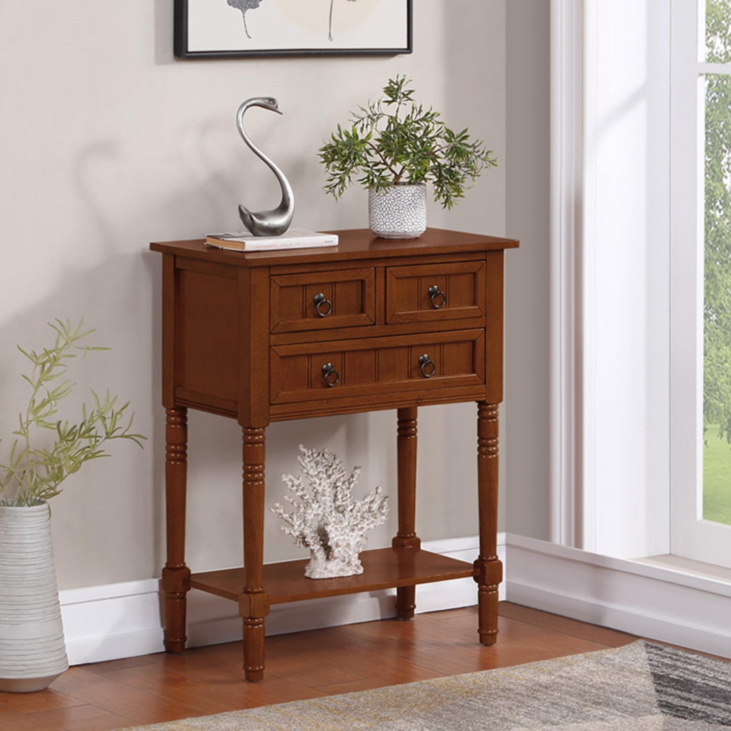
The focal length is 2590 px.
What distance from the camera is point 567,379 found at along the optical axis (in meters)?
6.53

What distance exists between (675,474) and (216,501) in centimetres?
120

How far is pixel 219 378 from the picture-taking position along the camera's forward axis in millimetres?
5616

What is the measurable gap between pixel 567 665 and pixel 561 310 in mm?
1075

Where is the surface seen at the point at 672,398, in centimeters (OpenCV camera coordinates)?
(78, 8, 652)

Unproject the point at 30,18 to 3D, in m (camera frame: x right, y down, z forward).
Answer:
(-0.72, -0.75, 5.59)

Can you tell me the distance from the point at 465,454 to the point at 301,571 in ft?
3.12

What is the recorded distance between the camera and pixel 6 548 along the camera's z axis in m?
5.41

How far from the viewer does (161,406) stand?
604 centimetres

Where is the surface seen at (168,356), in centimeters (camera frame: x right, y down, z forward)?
(-45, -2, 586)

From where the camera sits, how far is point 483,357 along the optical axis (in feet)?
19.5

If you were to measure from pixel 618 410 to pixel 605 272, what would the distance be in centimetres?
35

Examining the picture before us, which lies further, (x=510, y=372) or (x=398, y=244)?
(x=510, y=372)

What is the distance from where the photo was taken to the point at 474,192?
6.75m

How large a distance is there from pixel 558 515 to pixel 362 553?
57cm

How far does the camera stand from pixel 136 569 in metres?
6.02

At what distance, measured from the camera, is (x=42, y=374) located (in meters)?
5.56

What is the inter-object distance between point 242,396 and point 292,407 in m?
0.12

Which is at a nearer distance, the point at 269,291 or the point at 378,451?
the point at 269,291

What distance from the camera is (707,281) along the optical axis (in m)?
6.37
